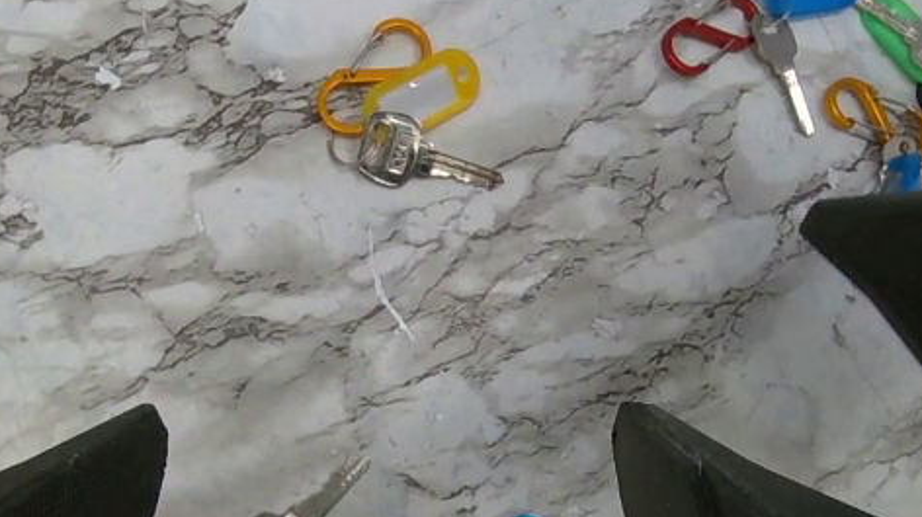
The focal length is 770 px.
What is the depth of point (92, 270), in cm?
24.3
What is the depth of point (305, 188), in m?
0.262
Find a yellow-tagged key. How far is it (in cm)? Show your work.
Pixel: (440, 86)
Edge pixels: (410, 69), (438, 125)
Span in the image = √((438 - 410)² + (125 - 69)²) = 63 px
Physical span ≈ 2.1 cm
Distance from the camera = focal length · physical span / span in the image = 770 · 2.1 / 63 = 25.7 cm
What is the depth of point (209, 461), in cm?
24.2
